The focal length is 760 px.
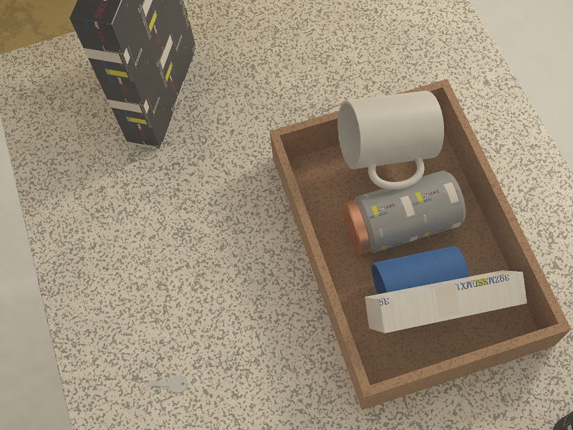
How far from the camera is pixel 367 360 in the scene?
0.97m

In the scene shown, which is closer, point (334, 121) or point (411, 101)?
point (411, 101)

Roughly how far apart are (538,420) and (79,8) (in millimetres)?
738

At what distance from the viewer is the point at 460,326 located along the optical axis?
0.98 metres

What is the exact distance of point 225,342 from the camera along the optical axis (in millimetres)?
993

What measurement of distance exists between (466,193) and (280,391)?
37.8 cm

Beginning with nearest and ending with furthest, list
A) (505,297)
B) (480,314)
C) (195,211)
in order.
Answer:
(505,297), (480,314), (195,211)

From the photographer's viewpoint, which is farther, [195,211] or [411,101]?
[195,211]

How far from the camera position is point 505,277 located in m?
0.93

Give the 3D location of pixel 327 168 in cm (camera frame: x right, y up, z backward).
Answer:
(5.9, 6.7, -109.2)

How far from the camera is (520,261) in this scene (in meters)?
0.97

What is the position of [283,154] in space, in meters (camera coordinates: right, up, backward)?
(-0.004, 0.081, -1.022)

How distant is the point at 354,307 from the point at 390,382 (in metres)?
0.14

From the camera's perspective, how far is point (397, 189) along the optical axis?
0.99 meters

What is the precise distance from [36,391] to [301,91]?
1184mm

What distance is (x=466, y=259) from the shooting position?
1.02 metres

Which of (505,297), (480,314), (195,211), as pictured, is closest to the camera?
(505,297)

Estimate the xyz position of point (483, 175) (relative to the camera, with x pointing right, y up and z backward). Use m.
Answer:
(0.260, 0.052, -1.003)

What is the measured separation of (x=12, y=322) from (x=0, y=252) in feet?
0.69

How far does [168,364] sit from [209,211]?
222mm

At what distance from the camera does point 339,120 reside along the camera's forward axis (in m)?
1.02

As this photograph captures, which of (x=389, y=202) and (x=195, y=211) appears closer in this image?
(x=389, y=202)

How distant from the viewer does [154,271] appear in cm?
104.0
